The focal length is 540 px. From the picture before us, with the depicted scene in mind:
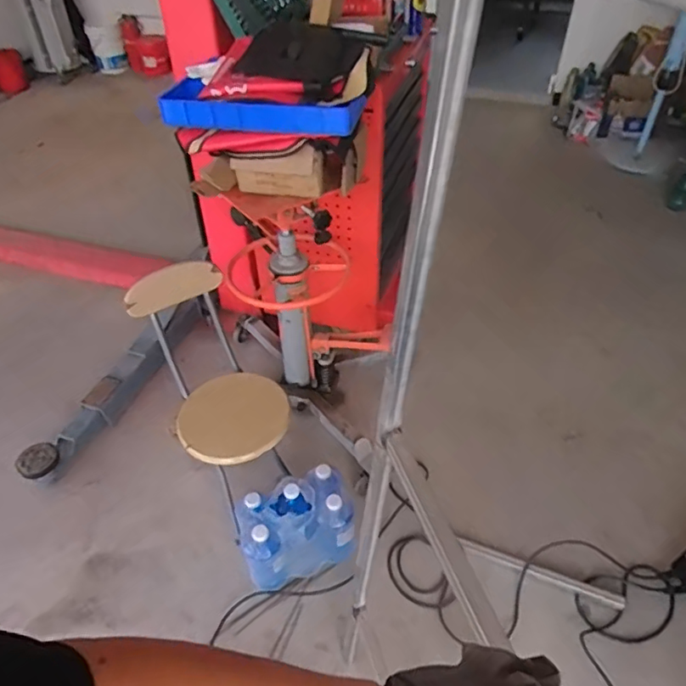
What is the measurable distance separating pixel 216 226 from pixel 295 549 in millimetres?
1107

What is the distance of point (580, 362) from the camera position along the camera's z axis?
189.9 cm

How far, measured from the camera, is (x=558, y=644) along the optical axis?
1.371m

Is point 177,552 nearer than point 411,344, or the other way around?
point 411,344

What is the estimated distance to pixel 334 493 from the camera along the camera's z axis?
1467 mm

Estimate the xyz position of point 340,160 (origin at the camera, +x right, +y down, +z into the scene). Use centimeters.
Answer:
(-0.5, -42.3, 126.5)

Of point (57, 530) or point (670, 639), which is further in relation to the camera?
point (57, 530)

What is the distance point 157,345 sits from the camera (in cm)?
202.4

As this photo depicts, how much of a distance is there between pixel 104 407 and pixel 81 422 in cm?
8.6

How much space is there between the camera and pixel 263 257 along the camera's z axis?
1681 millimetres

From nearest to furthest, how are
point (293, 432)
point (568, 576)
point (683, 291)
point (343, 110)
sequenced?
point (343, 110) → point (568, 576) → point (293, 432) → point (683, 291)

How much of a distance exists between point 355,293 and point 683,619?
4.323 feet

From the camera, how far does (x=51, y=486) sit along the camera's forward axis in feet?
5.954

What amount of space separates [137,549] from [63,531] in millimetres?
290

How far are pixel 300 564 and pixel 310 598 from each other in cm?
9.2

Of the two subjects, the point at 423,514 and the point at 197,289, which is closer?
the point at 423,514

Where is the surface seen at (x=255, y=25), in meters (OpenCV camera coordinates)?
(-0.244, -0.891, 1.530)

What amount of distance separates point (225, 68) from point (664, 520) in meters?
1.685

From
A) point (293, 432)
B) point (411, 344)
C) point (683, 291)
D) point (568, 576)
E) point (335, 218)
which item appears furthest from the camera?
point (683, 291)

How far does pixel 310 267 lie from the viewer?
1548 millimetres

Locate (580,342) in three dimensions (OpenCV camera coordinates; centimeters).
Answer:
(84.1, -0.2, 193.0)

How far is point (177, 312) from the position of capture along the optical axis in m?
2.179

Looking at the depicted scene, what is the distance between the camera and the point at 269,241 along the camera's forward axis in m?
1.690
